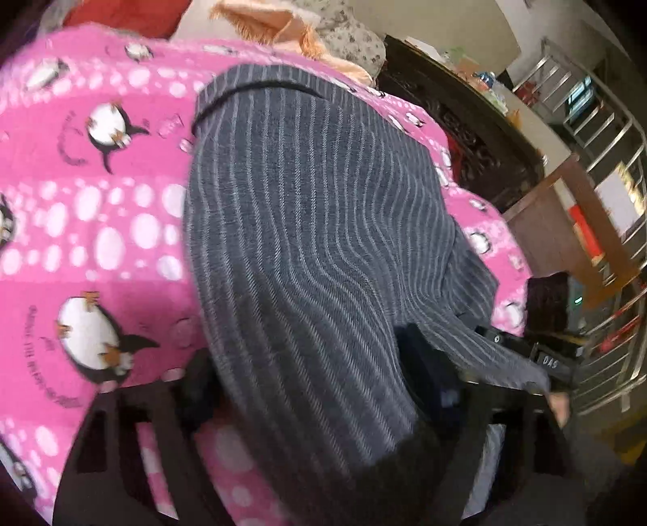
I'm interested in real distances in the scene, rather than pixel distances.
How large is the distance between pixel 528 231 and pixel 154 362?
784 mm

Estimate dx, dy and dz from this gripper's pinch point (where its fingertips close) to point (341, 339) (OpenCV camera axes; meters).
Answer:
(0.008, -0.007, -0.043)

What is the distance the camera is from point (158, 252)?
9.7 centimetres

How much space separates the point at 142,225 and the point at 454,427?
0.514 ft

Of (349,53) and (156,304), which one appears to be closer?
(156,304)

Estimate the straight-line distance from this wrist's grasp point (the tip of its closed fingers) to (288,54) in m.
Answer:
0.445

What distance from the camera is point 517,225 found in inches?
20.84

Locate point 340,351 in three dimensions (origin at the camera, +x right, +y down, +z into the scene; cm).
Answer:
(0.7, 3.2, 8.6)

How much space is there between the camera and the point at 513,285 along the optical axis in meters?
0.338

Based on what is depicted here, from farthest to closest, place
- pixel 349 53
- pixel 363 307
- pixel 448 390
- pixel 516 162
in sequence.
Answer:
pixel 349 53, pixel 516 162, pixel 363 307, pixel 448 390

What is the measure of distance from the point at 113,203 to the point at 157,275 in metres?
0.051

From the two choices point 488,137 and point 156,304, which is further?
point 488,137

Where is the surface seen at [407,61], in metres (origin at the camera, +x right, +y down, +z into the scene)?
(0.406, -0.948, 0.828)

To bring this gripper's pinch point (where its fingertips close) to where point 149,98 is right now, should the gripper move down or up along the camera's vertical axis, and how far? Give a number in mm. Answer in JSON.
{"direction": "up", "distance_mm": 152}

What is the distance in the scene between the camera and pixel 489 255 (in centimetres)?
35.2

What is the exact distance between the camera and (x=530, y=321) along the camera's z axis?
0.649 ft

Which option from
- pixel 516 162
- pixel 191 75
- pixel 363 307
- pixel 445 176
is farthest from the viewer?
pixel 516 162

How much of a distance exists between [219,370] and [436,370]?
8.4cm

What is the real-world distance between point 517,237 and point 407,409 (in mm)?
701

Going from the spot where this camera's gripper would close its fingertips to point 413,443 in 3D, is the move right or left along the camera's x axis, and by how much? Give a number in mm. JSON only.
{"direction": "right", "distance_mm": 35}

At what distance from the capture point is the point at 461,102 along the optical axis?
68.7 centimetres

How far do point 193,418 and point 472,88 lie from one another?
3.606 feet

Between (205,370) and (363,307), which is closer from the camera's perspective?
(205,370)

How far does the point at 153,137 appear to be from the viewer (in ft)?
0.397

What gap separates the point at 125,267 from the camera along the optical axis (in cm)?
8.7

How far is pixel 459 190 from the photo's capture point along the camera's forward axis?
43.6 cm

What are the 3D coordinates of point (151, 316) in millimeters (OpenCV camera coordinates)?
(-72, 22, 86)
